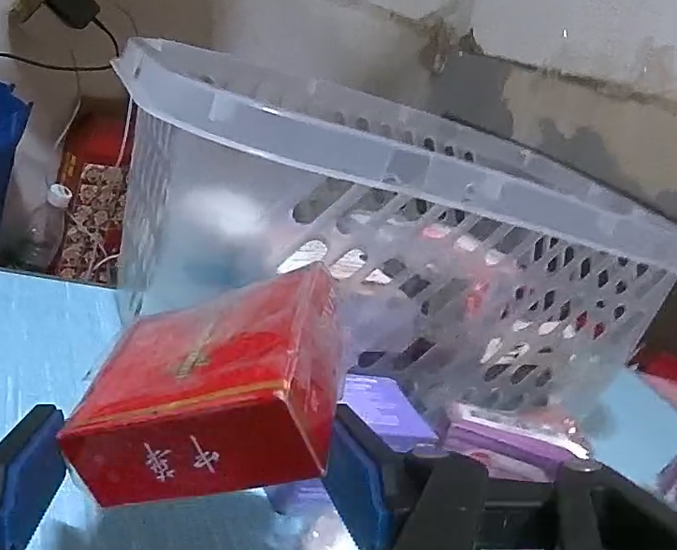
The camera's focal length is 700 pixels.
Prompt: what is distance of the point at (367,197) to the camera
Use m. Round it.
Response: Approximately 0.23 metres

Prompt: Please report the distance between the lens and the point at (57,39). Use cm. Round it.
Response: Approximately 82 centimetres

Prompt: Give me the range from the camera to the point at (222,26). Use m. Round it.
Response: Approximately 1.00 metres

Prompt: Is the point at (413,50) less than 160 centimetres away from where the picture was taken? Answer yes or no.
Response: Yes

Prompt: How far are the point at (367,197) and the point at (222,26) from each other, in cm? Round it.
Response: Approximately 86 centimetres

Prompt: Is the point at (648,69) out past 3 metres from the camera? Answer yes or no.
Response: No

